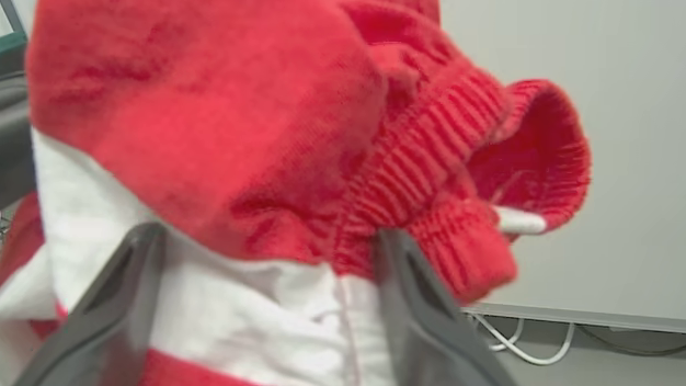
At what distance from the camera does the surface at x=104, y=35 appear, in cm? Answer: Somewhere near 8.7 cm.
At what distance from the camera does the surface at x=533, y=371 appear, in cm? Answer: Somewhere near 74.3 cm.
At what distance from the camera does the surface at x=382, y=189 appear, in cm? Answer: Somewhere near 10.0 cm.
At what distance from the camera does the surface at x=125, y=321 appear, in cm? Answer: Somewhere near 7.7 cm.
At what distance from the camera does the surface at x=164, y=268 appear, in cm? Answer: Somewhere near 9.6 cm.
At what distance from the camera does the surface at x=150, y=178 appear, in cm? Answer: Somewhere near 8.8 cm.
